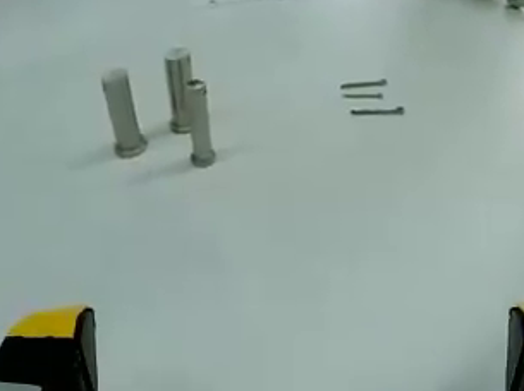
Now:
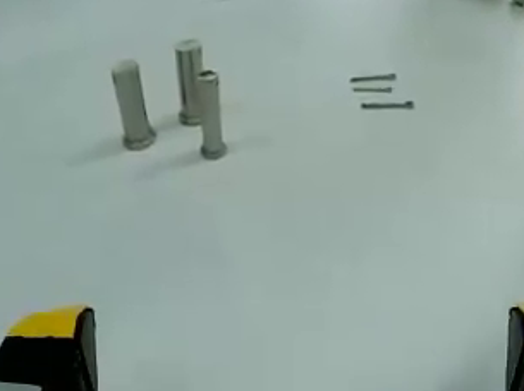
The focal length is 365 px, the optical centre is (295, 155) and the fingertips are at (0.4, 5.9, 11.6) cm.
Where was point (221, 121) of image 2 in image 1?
[210, 130]
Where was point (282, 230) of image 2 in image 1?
[271, 236]
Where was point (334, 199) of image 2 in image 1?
[323, 206]
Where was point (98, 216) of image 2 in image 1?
[91, 223]
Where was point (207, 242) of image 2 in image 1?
[196, 248]
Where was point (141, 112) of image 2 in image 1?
[132, 120]
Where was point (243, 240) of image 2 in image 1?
[232, 247]
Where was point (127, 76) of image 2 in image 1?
[117, 85]
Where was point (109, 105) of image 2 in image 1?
[100, 113]
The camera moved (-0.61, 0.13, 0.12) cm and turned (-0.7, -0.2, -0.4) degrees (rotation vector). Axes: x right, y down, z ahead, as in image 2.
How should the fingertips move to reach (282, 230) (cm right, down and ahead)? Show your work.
Same point in image 1: (271, 236)
Lens distortion: small
Corrected for the turn = (271, 236) rotated by (0.7, 0.2, 0.4) degrees = (272, 231)
Shift in x = 272 - 282 = -10 px
Pixels from centre = 272 - 295 = -23 px
Depth = (focal length * move right - pixels from centre * move ahead) / shift = (365 * (-0.61) - (-23) * 0.12) / (-10) = (-222.65 - (-2.76)) / (-10) = -219.89 / (-10) = 22.0 cm
Right of the camera = (x - centre x) * depth / focal length = (282 - 295) * 22.0 / 365 = -0.8 cm
Down from the camera = (y - centre y) * depth / focal length = (230 - 155) * 22.0 / 365 = 4.5 cm
From the fingertips = (right, down, depth) - fingertips = (-0.8, 4.5, 22.0) - (0.4, 5.9, 11.6) = (-1.2, -1.4, 10.4) cm
Is that point where the fingertips would close? no
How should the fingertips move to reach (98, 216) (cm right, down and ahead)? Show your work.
Same point in image 1: (91, 223)
Lens distortion: too large to triangulate
Depth ~ 20.6 cm
Right of the camera ~ -12.5 cm
Down from the camera ~ 3.9 cm
From the fingertips = (right, down, depth) - fingertips = (-12.5, 3.9, 20.6) - (0.4, 5.9, 11.6) = (-12.9, -2.0, 9.0) cm
Is that point where the fingertips would close? no
